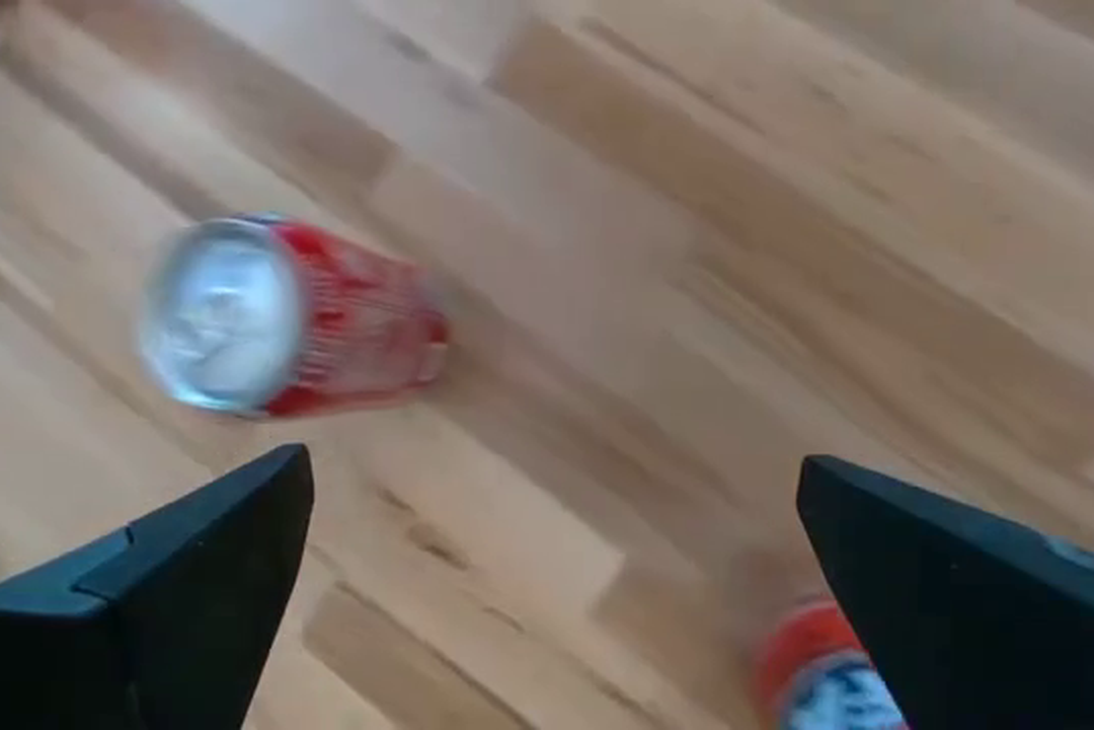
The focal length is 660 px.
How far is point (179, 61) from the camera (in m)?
0.34
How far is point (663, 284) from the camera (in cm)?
28.5
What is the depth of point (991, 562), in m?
0.07
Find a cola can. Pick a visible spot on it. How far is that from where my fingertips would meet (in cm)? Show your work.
Where the fingertips would meet: pixel (574, 480), depth ≈ 10.9 cm
Cola can: pixel (286, 315), depth ≈ 18.7 cm
Ahead = object depth - fingertip depth = 18.7 - 10.9 = 7.8 cm
Right of the fingertips ≈ -7.4 cm
Down from the fingertips ≈ -3.3 cm
Distance = √(ahead² + right² + down²) = √(7.8² + (-7.4)² + (-3.3)²) = 11.2 cm
